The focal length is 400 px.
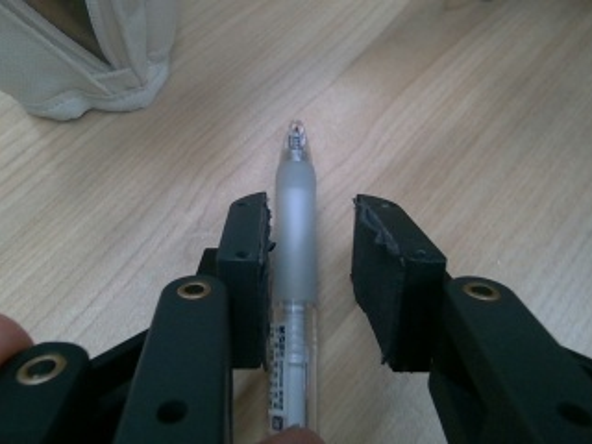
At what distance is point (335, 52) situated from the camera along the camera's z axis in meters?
0.138

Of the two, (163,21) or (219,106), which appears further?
(219,106)

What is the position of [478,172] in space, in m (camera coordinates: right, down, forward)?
(0.055, -0.015, 0.125)

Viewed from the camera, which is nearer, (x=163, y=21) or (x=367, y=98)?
(x=163, y=21)

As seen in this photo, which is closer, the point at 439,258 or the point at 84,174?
the point at 439,258

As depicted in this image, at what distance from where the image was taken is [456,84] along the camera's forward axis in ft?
0.448

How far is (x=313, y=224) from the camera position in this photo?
100mm

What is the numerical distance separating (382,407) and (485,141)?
0.086 meters

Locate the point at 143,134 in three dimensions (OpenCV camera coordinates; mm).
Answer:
(-48, -28, 123)

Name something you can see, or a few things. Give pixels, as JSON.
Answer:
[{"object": "clear pen", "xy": [295, 230]}]

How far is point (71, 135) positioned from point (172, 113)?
32mm

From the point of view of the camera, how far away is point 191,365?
52 mm

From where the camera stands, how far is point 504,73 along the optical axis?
0.456 ft

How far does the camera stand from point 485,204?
4.78 inches

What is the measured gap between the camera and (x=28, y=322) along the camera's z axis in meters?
0.102

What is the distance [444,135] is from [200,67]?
0.272 feet

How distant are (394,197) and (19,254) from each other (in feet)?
0.357

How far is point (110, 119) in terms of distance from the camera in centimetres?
12.4
